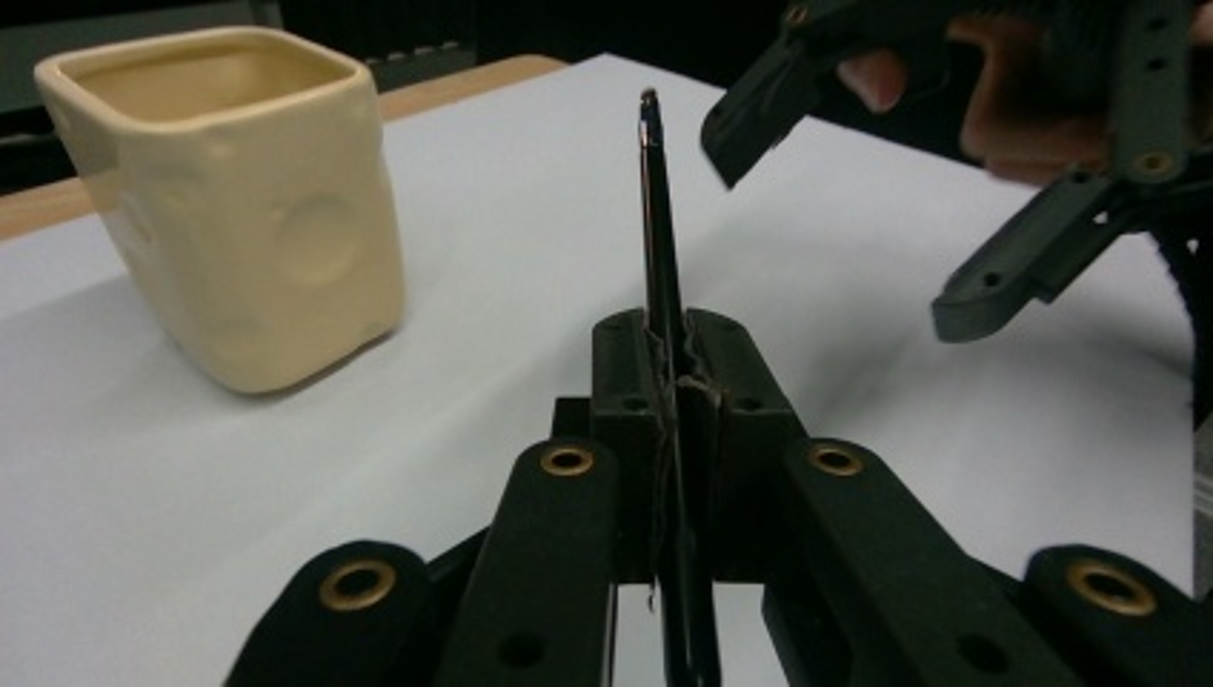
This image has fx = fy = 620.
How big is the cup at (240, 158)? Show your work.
Actual span ≈ 13.2 cm
Edges: (179, 35), (340, 358)
Apparent span = √((340 − 179)² + (358 − 35)²) = 361 px
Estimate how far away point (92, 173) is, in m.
0.201
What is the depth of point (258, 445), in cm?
22.6
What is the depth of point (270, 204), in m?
0.197
